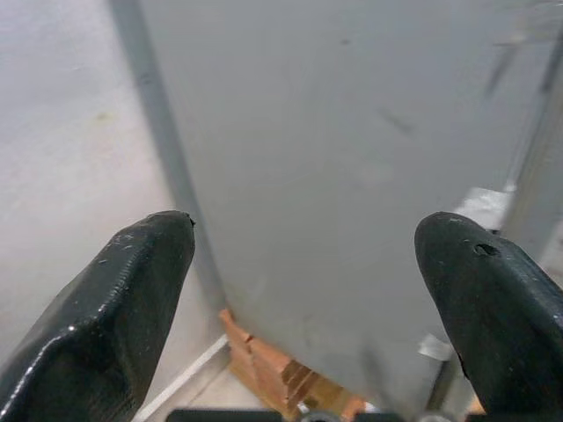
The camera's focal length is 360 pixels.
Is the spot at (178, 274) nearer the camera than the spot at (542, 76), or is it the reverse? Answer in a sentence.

Comparing how far the spot at (178, 274) and the spot at (542, 76) are from the camera, the nearer is the spot at (178, 274).

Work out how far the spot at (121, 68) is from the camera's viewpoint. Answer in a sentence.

Looking through the camera, the spot at (121, 68) is about 489 mm away.

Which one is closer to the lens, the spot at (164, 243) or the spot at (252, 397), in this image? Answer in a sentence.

Depth-wise, of the spot at (164, 243) and the spot at (252, 397), the nearer is the spot at (164, 243).

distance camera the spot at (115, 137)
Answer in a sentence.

The spot at (115, 137) has a depth from the camera of 527 mm.

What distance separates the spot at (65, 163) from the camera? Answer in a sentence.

As far as I can tell, the spot at (65, 163) is 488 mm from the camera.

